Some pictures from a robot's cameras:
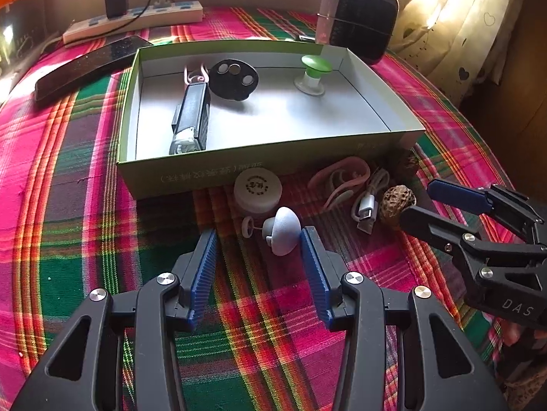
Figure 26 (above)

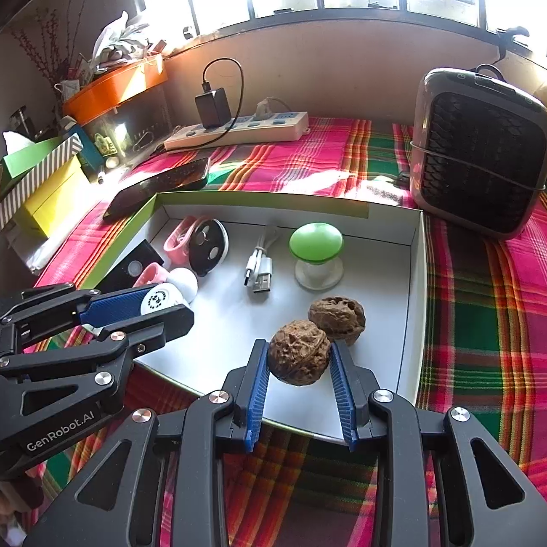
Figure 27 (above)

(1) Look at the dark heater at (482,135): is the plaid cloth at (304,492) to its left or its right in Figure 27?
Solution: Left
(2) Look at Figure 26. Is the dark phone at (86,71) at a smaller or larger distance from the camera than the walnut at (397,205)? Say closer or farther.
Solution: Farther
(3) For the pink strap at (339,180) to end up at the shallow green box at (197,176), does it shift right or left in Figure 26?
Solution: Left
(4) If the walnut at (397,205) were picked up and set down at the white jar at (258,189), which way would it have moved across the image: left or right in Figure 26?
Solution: Left
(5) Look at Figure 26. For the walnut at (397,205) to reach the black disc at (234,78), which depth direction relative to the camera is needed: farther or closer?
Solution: Farther
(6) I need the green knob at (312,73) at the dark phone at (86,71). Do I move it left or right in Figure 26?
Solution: Left
